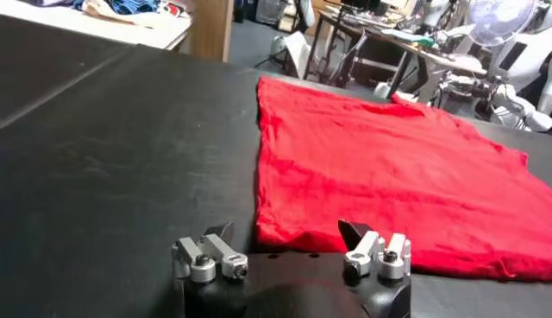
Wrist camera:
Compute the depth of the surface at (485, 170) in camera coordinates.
448 mm
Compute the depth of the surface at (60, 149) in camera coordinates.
273 mm
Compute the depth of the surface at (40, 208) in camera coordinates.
214 mm
